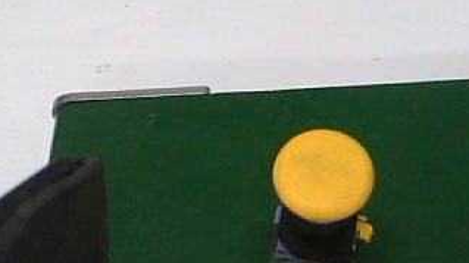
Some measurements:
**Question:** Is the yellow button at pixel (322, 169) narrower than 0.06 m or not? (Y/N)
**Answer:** Y.

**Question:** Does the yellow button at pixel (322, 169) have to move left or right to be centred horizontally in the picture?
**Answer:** left

